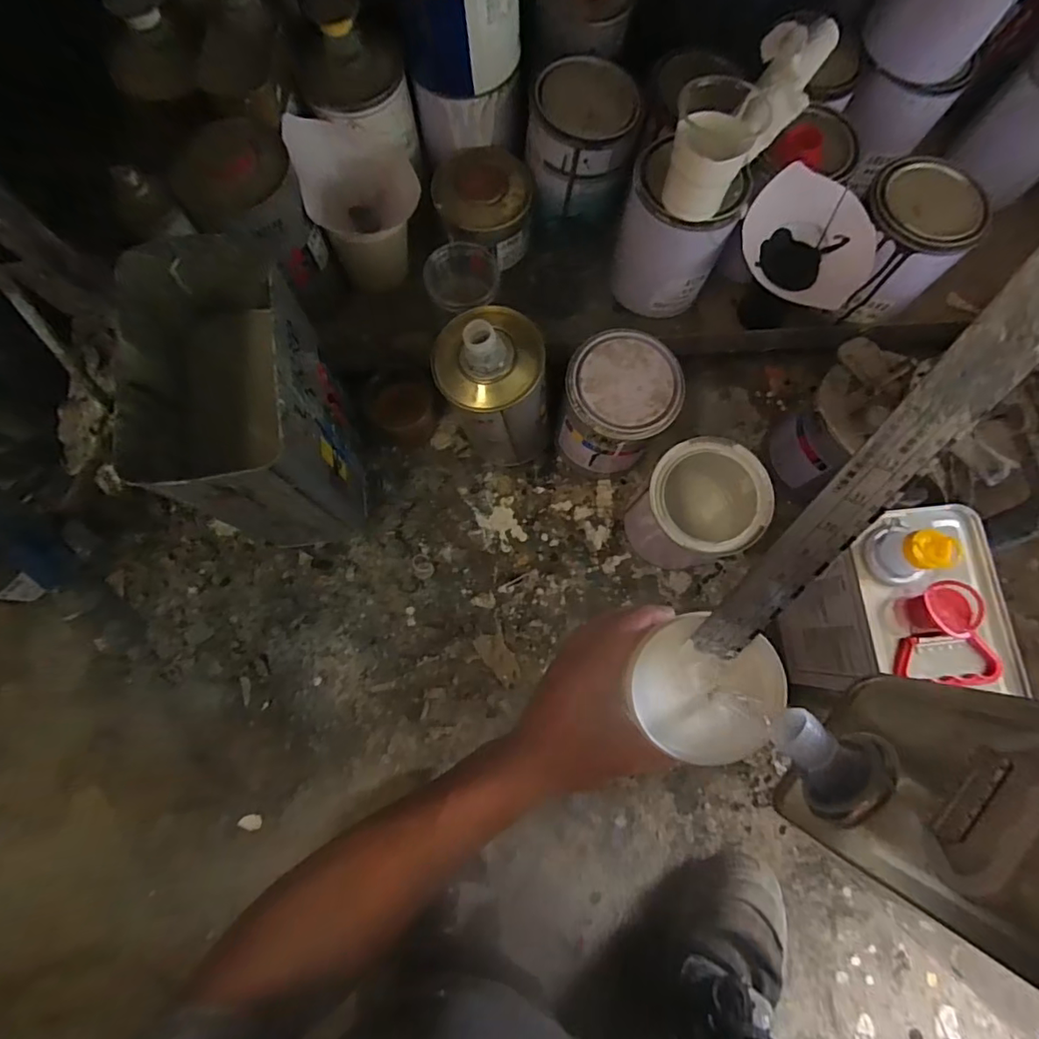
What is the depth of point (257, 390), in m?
0.428
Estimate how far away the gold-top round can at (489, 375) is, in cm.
53.2
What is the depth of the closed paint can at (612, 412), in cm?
55.5
